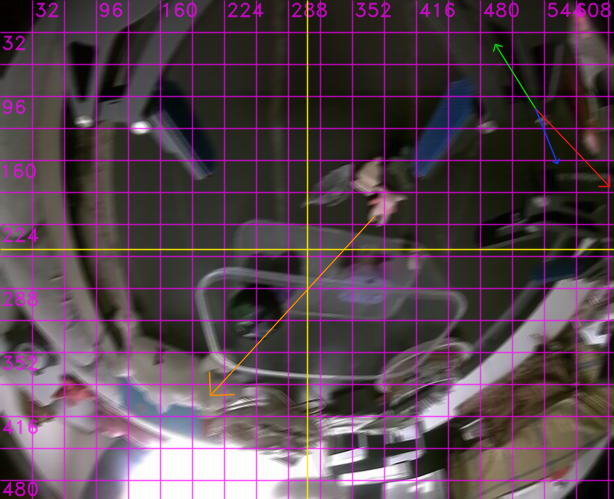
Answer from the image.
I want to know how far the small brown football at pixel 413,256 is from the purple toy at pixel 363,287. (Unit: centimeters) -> 10.9 centimetres
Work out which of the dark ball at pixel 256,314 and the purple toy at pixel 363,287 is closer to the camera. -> The purple toy
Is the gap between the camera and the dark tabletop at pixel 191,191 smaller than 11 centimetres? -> No
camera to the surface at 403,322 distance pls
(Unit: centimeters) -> 29.1 centimetres
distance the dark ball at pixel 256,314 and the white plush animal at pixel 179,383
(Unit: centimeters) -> 27.6 centimetres
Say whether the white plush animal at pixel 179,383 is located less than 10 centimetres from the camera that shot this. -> No
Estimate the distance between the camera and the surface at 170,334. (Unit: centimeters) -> 35.9 centimetres
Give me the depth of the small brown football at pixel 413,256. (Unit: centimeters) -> 24.5 centimetres
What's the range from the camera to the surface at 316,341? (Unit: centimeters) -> 28.6 centimetres
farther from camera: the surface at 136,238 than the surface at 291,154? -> Yes
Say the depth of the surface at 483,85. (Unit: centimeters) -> 4.2 centimetres
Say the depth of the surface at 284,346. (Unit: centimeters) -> 27.1 centimetres
